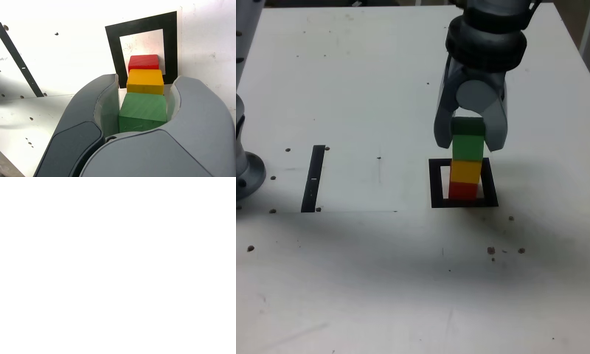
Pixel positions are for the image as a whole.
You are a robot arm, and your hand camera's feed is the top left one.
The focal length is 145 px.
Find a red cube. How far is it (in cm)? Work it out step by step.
Pixel: (144, 62)
Endpoints: (128, 64), (158, 60)
Size in pixels = sqrt((158 - 128)^2 + (64 - 60)^2) = 30 px
Real size ≈ 4.1 cm
Depth = focal length * real size / size in pixels = 145 * 4.1 / 30 = 19.8 cm
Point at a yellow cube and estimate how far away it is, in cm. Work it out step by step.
Pixel: (145, 81)
Endpoints: (127, 81), (163, 82)
Size in pixels = sqrt((163 - 127)^2 + (82 - 81)^2) = 36 px
Real size ≈ 3.9 cm
Depth = focal length * real size / size in pixels = 145 * 3.9 / 36 = 15.7 cm
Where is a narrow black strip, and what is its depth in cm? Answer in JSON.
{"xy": [18, 59], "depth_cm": 26.7}
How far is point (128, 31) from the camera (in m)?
0.205
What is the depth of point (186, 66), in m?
0.215
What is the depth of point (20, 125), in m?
0.384
